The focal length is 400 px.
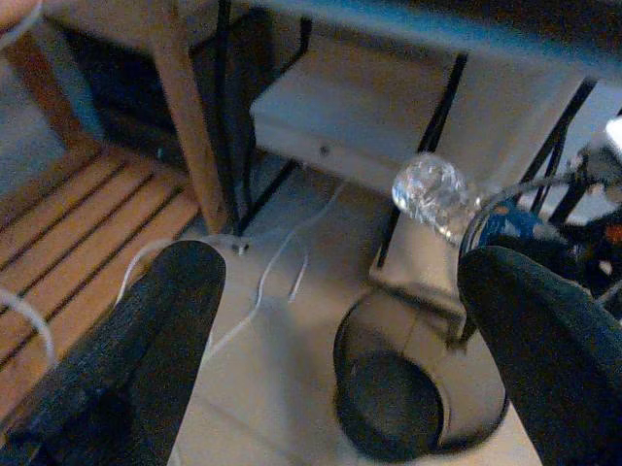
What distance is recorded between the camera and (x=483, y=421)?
57.6 centimetres

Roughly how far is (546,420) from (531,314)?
19 millimetres

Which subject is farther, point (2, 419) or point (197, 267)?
point (2, 419)

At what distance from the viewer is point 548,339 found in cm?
7.0

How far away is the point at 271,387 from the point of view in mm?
788

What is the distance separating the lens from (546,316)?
0.071 m

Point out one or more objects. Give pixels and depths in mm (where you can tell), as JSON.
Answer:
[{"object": "bottle", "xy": [433, 197], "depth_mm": 337}, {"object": "bin", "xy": [414, 407]}]

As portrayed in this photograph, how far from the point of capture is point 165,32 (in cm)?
55.9

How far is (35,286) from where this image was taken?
74.7 cm

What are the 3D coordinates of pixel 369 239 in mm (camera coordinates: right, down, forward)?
(135, 15, 975)

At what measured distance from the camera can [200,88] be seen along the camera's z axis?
2.214 ft

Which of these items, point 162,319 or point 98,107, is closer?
point 162,319

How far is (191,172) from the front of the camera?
75.9cm

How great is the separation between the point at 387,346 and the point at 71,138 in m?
0.879

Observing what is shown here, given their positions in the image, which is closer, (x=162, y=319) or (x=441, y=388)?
(x=162, y=319)

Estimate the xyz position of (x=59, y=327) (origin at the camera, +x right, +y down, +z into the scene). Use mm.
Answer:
(-464, 171, 712)

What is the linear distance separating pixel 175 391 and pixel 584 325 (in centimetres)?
7.3

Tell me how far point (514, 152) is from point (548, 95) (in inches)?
5.97
